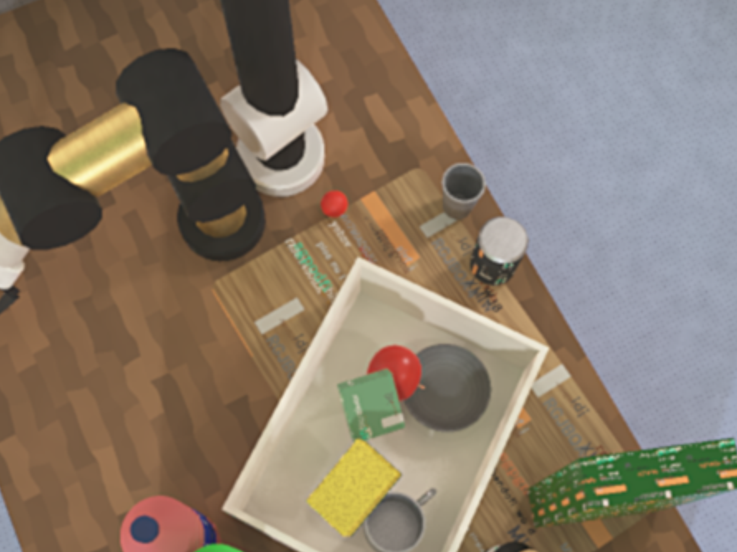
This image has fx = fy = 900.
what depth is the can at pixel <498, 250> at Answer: 1.32 metres
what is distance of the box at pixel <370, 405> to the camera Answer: 1.22 metres
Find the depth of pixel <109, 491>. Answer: 1.30 metres
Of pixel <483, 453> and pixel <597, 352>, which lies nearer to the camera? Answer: Pixel <483, 453>
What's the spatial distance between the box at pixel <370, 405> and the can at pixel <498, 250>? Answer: 0.30 metres
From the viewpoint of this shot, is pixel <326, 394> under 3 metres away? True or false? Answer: True
